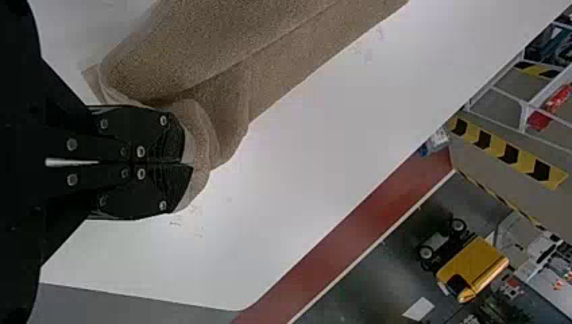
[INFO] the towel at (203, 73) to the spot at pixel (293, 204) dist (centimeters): 29.3
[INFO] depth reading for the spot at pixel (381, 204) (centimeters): 252.9
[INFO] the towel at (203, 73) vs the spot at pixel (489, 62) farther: spot at pixel (489, 62)
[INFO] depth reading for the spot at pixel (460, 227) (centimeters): 368.4
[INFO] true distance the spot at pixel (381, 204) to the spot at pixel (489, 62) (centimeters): 208.1
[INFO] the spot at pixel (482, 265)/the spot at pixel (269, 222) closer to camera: spot at pixel (269, 222)
